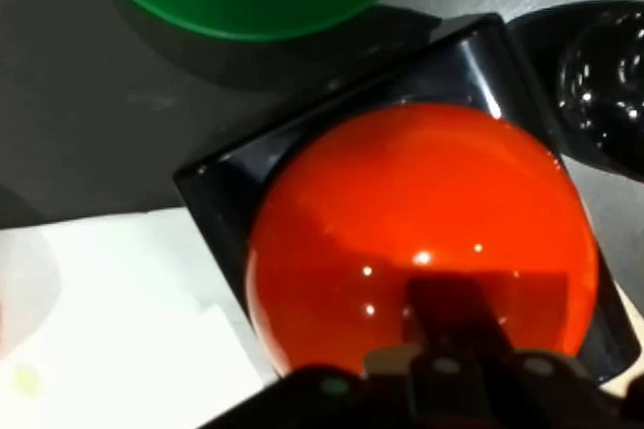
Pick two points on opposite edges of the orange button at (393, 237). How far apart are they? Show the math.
Physical size ≈ 8.2 cm
Endpoints: (248, 249), (588, 221)
Size in pixels = sqrt((588 - 248)^2 + (249 - 221)^2) = 341 px
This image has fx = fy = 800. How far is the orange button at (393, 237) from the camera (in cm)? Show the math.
Depth = focal length * physical size / size in pixels = 800 * 8.2 / 341 = 19.2 cm
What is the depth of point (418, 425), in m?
0.104
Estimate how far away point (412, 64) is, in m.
0.203
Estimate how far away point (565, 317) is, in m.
0.182
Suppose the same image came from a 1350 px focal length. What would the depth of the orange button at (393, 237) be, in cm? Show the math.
Depth = focal length * physical size / size in pixels = 1350 * 8.2 / 341 = 32.5 cm
